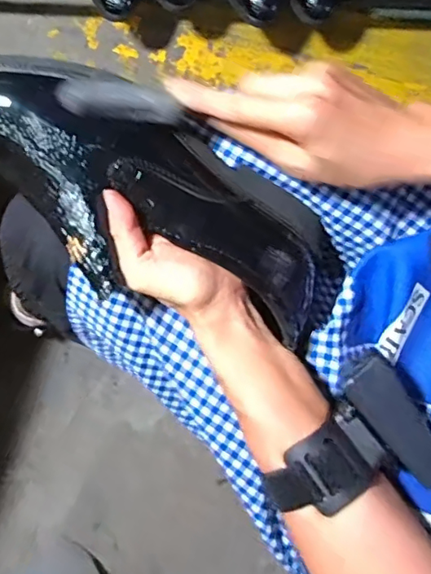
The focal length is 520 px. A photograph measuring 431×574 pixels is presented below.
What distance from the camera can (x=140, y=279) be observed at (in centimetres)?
31.8

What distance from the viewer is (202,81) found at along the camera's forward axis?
86.2 cm

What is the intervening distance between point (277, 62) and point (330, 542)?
776mm

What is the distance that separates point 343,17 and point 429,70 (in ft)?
0.577

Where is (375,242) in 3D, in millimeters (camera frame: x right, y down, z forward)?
(109, -38, 392)

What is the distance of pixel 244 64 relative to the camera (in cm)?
87.1

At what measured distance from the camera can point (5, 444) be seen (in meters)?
0.812

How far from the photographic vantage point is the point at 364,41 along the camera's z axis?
2.969ft

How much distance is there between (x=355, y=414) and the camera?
1.126 feet

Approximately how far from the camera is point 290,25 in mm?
870

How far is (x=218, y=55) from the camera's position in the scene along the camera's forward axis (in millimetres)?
865

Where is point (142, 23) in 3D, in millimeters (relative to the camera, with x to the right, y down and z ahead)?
(-125, -470, 831)

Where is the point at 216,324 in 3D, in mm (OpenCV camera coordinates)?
(-2, 18, 335)

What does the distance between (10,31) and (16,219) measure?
593 millimetres

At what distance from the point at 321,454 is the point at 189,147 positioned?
194mm

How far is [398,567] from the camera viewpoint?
1.034ft
